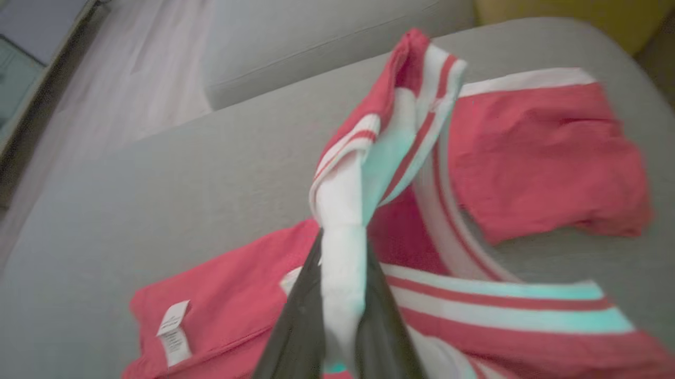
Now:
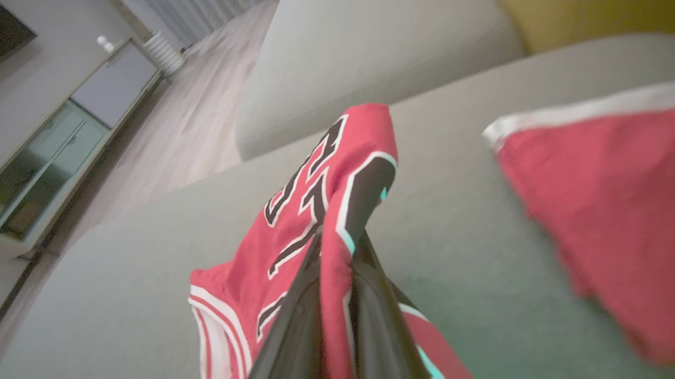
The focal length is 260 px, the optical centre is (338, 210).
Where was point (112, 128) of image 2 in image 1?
[46, 65]
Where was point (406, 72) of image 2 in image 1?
[369, 30]
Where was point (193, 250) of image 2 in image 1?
[181, 190]
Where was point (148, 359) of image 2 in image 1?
[154, 276]
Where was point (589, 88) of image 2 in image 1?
[502, 64]
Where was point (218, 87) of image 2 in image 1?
[169, 19]
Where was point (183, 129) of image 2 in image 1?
[132, 68]
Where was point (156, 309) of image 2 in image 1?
[153, 239]
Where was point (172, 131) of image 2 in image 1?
[119, 70]
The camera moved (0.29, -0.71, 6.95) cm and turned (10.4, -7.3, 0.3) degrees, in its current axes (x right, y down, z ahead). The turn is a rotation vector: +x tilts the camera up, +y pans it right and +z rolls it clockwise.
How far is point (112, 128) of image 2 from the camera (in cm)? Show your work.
In image 1: (46, 65)
Lens distortion: too large to triangulate
Estimated depth ≈ 195.6 cm
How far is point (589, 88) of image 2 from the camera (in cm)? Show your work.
In image 1: (502, 64)
Lens distortion: too large to triangulate
Estimated depth ≈ 21.5 cm
